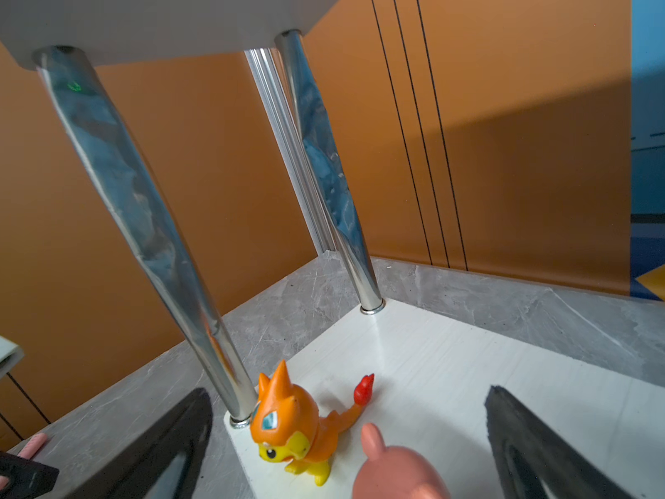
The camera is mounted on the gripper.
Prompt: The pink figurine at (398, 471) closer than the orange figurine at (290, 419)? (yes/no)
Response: yes

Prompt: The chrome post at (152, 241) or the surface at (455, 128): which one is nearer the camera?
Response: the chrome post at (152, 241)

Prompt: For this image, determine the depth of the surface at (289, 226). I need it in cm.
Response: approximately 74.4 centimeters

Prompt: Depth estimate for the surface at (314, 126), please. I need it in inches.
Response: approximately 10.5 inches

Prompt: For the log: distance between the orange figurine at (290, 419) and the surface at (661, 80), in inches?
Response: approximately 15.7 inches

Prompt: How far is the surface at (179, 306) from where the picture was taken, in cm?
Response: approximately 21.3 centimeters

